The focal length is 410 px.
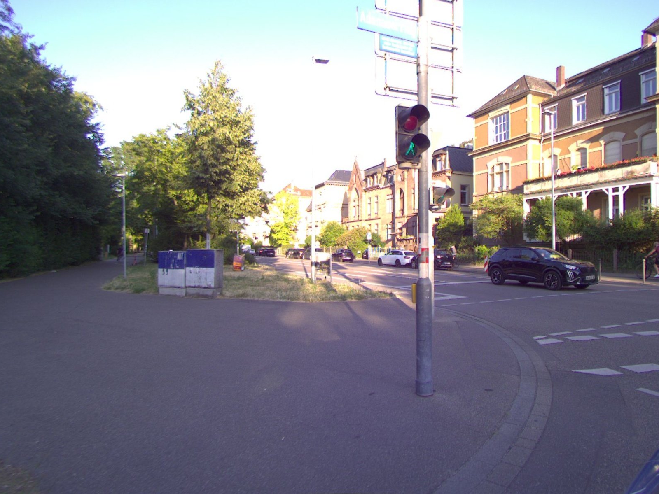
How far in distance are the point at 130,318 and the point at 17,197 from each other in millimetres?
13854

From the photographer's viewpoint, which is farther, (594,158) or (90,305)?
(594,158)

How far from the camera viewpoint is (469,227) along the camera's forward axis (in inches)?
1700

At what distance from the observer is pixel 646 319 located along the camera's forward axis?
7.97 m

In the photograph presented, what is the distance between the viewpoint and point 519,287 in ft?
47.6

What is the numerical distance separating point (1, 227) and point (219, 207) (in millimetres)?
8784

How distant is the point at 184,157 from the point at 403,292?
15.1 m

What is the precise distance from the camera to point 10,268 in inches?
759

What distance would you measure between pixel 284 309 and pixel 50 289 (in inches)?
385

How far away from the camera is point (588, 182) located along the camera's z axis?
28.6m

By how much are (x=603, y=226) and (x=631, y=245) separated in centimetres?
220

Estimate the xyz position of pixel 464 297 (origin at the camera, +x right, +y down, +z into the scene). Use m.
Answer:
(4.09, 1.46, 12.24)

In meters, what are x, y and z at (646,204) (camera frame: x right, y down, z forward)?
(21.75, -2.82, 27.11)

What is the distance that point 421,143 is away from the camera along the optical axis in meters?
4.03

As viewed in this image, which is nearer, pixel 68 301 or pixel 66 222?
pixel 68 301

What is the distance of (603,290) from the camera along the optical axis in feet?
42.8

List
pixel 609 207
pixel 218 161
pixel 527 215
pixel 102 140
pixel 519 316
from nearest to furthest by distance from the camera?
1. pixel 519 316
2. pixel 218 161
3. pixel 102 140
4. pixel 609 207
5. pixel 527 215

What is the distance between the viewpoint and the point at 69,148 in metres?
25.4

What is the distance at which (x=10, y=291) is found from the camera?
13521 mm

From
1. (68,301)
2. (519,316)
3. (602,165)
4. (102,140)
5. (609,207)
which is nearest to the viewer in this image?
(519,316)

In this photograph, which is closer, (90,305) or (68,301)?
(90,305)

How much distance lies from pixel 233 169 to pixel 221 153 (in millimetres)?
1626

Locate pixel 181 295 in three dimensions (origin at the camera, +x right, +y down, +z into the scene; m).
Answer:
(-4.47, 1.41, 12.58)
